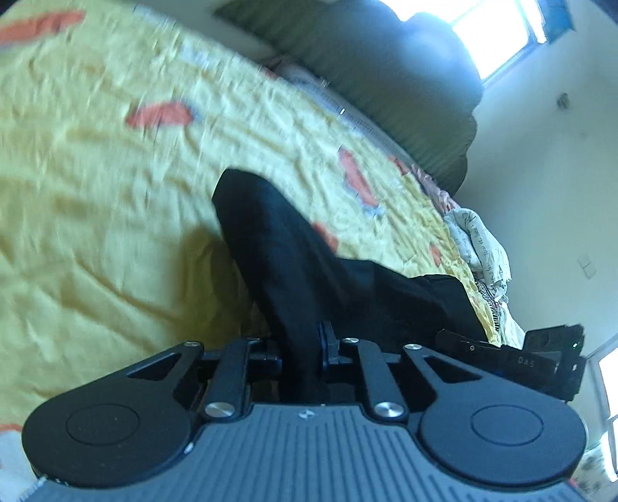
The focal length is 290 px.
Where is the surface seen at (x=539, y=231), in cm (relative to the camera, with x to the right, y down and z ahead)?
(166.7, -20.2, 154.3)

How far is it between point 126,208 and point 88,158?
2.06 inches

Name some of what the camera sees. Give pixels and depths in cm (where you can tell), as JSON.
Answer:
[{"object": "green pillow", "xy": [386, 77], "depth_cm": 125.8}, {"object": "black pants", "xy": [294, 247]}, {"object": "bed", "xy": [97, 185], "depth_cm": 14.5}]

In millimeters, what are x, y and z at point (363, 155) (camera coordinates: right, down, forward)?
(141, -252, 652)

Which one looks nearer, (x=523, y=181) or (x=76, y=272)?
(x=76, y=272)

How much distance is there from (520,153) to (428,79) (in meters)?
1.164

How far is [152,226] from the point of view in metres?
0.165

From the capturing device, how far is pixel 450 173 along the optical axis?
1.940 meters

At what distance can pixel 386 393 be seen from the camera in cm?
6.6

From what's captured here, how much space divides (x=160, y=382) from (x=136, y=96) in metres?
0.277

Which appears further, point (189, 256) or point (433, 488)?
point (189, 256)

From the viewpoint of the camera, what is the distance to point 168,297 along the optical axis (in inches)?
5.85

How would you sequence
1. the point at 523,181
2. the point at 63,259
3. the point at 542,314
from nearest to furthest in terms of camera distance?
the point at 63,259 → the point at 542,314 → the point at 523,181

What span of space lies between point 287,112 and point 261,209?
38.2cm

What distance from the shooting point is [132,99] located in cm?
20.9

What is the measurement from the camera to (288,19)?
0.944m

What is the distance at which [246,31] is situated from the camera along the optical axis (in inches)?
37.69

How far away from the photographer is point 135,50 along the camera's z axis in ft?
0.834
